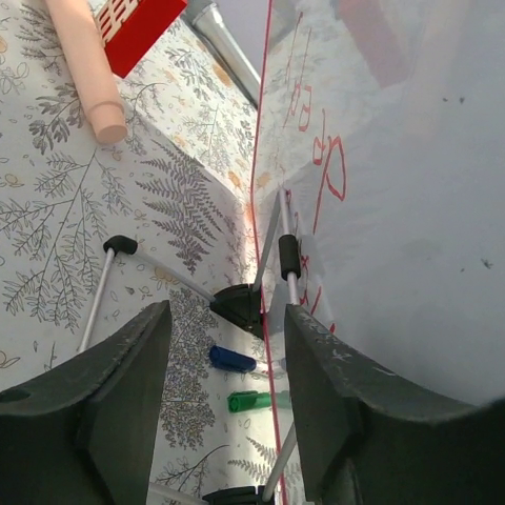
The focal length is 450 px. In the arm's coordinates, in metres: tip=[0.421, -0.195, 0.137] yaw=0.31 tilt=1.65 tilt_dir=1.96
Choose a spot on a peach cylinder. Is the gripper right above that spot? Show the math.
Peach cylinder: pixel (88, 73)
Going straight down, the gripper lands at: (45, 437)
Error right in the image ≈ -0.066 m, after correcting for the viewing angle (in raw pixels, the point is right of the landing spot)
Error up in the image ≈ 0.267 m
Image right, in the arm's axes = (cos(yaw), sin(yaw)) = (cos(0.31), sin(0.31)) = (0.952, 0.305)
Image up, in the arm's axes = (-sin(yaw), cos(yaw)) = (-0.305, 0.952)
Move = error right × image right + error up × image up = -0.066 × (0.952, 0.305) + 0.267 × (-0.305, 0.952) = (-0.144, 0.234) m
New position = tip + move = (0.421, -0.195) + (-0.144, 0.234) = (0.277, 0.039) m
Distance to move = √((-0.144)² + 0.234²) = 0.275 m
Lined up (within 0.02 m)? 0.275 ≥ 0.02, so no
